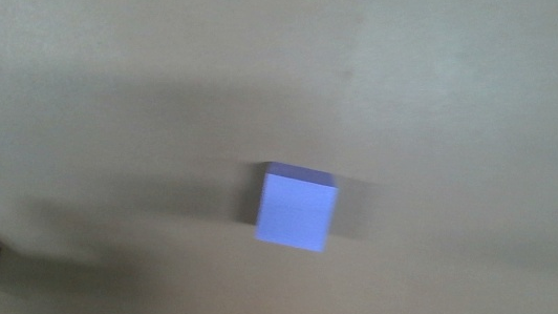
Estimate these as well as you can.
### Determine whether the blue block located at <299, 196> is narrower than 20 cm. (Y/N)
Y

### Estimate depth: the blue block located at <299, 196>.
0.337 m

